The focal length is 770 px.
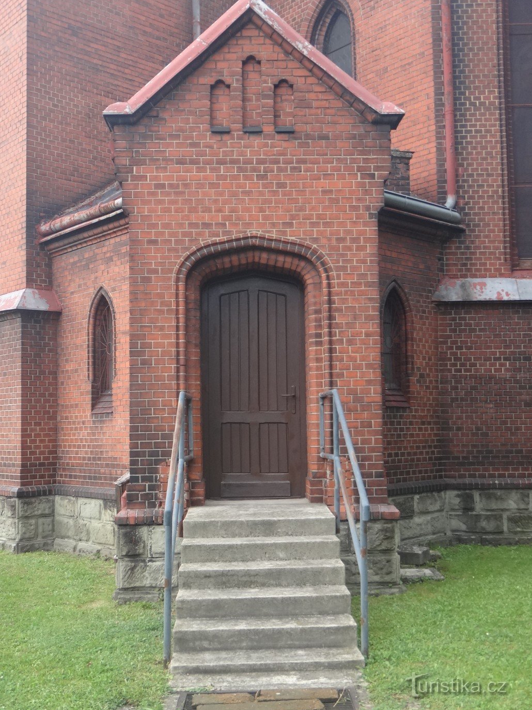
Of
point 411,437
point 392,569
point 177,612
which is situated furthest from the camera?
point 411,437

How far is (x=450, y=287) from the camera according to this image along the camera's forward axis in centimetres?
1034

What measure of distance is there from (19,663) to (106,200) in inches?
238

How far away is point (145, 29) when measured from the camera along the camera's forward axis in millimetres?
12893

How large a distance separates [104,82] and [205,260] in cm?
573

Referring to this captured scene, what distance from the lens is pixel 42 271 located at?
1096 cm

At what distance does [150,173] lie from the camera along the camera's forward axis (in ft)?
25.5

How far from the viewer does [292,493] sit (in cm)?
808

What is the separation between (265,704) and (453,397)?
6.22 metres

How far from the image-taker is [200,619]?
586 cm

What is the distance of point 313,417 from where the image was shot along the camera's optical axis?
25.8 ft

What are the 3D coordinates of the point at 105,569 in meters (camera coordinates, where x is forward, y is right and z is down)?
(9.01, -1.89, 2.53)

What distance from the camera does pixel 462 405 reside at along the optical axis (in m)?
10.3

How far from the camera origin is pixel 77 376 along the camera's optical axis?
10506 millimetres

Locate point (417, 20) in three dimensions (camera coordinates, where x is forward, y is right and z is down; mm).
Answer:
(11099, 2165, -4775)

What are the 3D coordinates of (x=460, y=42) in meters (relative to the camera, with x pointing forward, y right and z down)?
(10.87, 2.73, -4.36)

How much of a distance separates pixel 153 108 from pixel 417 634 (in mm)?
5537

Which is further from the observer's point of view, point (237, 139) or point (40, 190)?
point (40, 190)

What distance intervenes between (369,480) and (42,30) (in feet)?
27.1

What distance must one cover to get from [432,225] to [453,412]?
8.18 feet

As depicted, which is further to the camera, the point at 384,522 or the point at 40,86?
the point at 40,86

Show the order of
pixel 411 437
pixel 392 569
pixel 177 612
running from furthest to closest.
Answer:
pixel 411 437 > pixel 392 569 > pixel 177 612

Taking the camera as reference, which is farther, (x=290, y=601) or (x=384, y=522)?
(x=384, y=522)
